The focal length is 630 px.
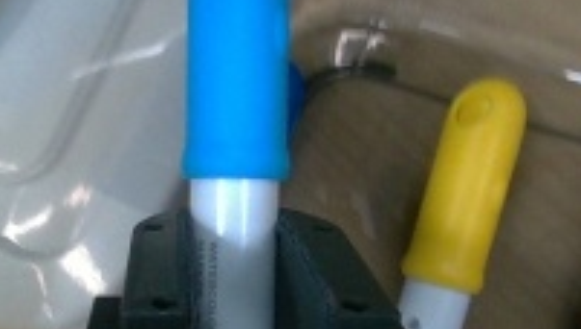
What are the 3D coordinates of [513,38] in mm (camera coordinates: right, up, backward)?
(53, 30, -171)

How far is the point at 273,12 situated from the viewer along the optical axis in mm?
104

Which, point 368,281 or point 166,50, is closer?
point 368,281

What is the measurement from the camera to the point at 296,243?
0.313 feet

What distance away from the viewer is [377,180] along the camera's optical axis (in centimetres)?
16.8

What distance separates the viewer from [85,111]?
0.169m

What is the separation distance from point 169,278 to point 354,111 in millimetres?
96

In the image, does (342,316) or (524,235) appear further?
(524,235)

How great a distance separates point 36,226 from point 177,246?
89mm

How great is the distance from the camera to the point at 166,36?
17.0 centimetres

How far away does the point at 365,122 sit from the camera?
17.0cm

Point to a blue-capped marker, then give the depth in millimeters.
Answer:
[238,180], 102 millimeters

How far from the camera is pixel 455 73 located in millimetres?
170

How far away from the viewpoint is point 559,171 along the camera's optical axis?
0.545 ft

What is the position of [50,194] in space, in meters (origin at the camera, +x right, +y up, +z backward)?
(-0.067, -0.008, -0.168)

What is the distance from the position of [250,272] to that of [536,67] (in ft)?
0.338

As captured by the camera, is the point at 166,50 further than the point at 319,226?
Yes

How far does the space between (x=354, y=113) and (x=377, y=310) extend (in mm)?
97
